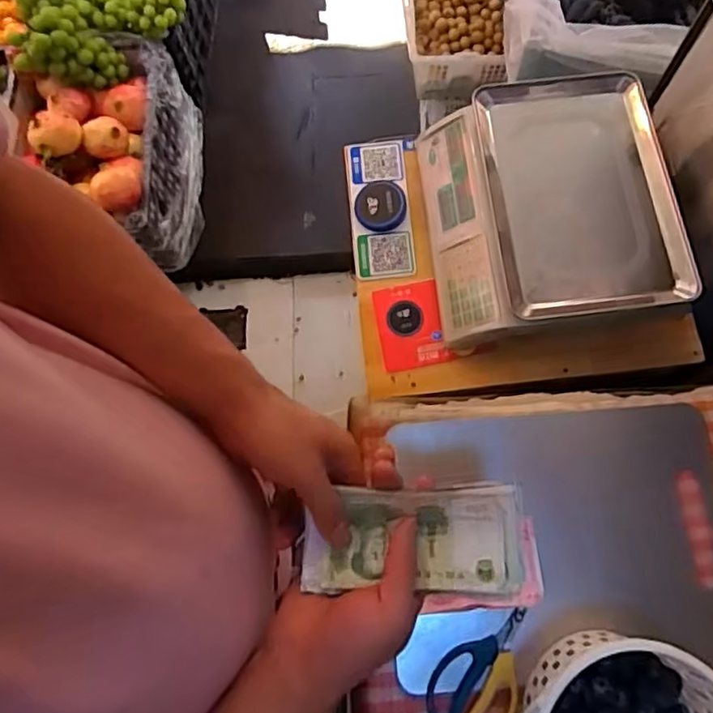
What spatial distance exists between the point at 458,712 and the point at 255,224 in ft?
4.212

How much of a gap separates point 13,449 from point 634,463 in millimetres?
588

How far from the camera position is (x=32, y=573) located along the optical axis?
0.976ft

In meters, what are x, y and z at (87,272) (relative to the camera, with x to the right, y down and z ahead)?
(-0.179, -0.062, 0.425)

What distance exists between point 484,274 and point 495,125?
0.681ft

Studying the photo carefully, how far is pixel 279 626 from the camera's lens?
0.454 meters

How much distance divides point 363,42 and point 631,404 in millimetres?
1469

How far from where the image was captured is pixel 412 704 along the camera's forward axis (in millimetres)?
639

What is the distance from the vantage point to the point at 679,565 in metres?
0.647

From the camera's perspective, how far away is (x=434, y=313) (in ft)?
2.952

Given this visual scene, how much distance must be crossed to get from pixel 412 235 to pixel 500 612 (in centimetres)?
50.2

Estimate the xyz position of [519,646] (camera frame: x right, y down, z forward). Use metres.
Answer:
(0.156, 0.259, 0.631)

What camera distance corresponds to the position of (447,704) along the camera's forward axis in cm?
62.9

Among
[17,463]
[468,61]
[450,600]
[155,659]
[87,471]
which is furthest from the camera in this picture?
[468,61]

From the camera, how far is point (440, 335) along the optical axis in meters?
0.878

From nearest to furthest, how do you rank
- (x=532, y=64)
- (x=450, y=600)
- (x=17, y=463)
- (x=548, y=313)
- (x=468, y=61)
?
1. (x=17, y=463)
2. (x=450, y=600)
3. (x=548, y=313)
4. (x=532, y=64)
5. (x=468, y=61)

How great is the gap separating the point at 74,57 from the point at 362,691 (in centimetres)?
129.6

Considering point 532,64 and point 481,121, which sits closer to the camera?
point 481,121

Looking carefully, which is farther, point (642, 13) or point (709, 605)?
point (642, 13)

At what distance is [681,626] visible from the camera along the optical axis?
2.081 feet

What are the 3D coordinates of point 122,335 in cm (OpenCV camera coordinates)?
(-15.6, -2.1, 43.5)

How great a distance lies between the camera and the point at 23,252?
1.348 ft

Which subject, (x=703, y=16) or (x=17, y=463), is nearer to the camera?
(x=17, y=463)
